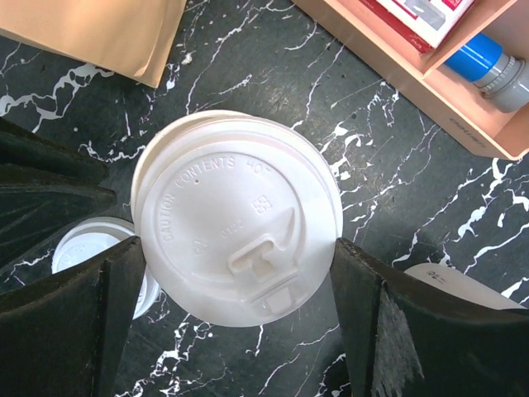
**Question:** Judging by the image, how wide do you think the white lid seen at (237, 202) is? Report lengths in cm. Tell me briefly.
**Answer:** The white lid seen at (237, 202): about 8.2 cm.

